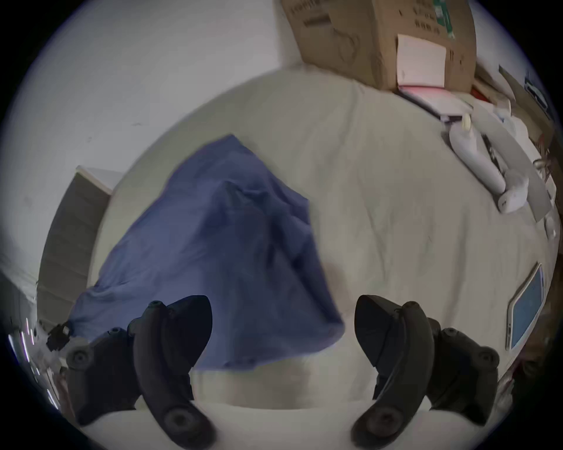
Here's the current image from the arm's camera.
How much extra depth does point [174, 99] have over point [364, 238]? A rough figure will do. -> approximately 413 mm
How much extra depth does point [161, 281] have over point [366, 248]? A rough figure will do. -> approximately 54 mm
How much extra depth does point [316, 208] have over point [315, 363]? A rough figure will do. -> approximately 68 mm
Distance from camera to point [330, 189]: does it exceed 100 mm? (yes/no) -> yes
How far would I have to move to get from point [316, 208] to point [161, 281] in a straight line? A rough figure will do. -> approximately 247 mm
